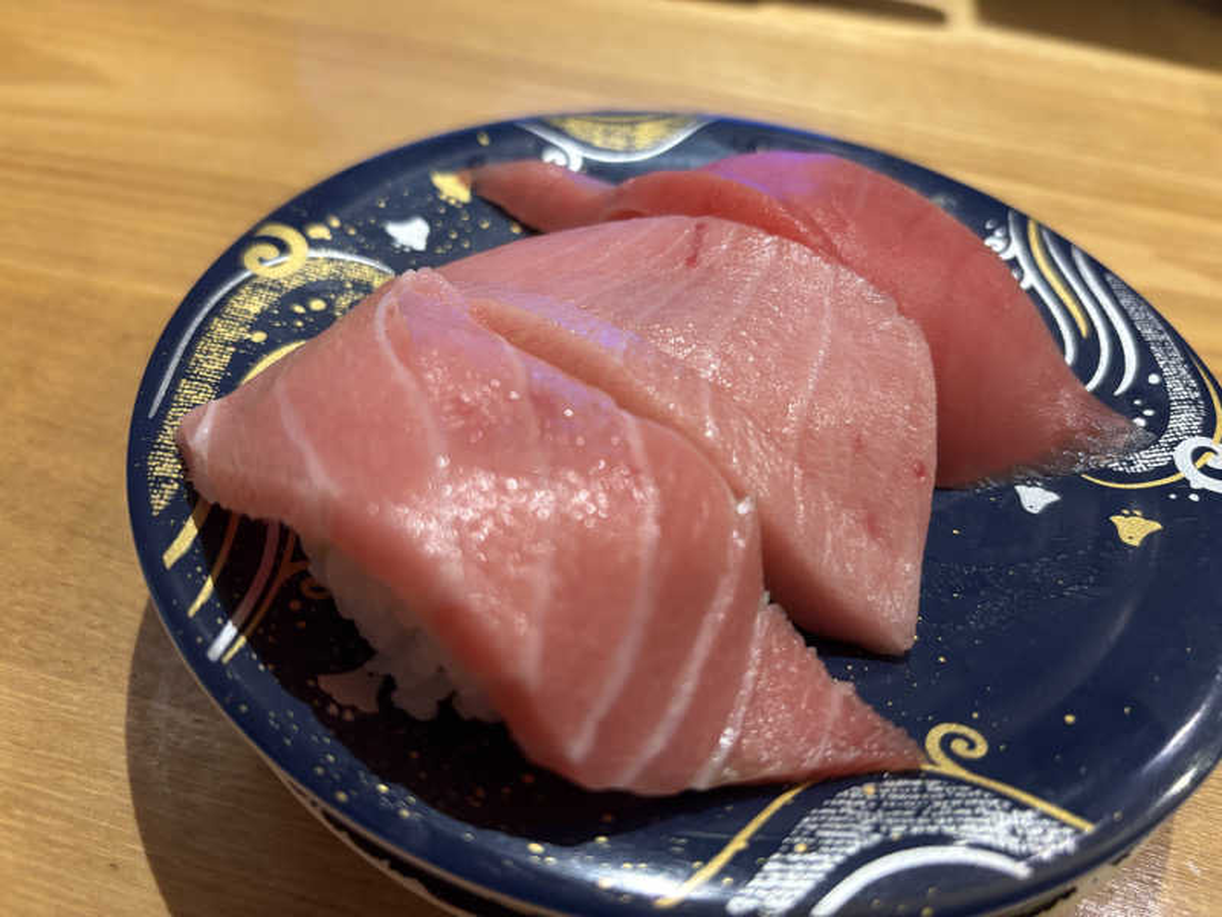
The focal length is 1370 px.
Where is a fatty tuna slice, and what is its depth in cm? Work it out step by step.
Location: (539, 547)
Opposite edges: (277, 364), (906, 767)
Apparent size = √((906 - 277)² + (767 - 364)²) = 747 px
Actual size ≈ 7.8 cm
Distance = focal length · actual size / apparent size = 1370 · 7.8 / 747 = 14.3 cm
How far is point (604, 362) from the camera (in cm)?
15.4
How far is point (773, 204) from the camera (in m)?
0.189
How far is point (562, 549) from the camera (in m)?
0.140
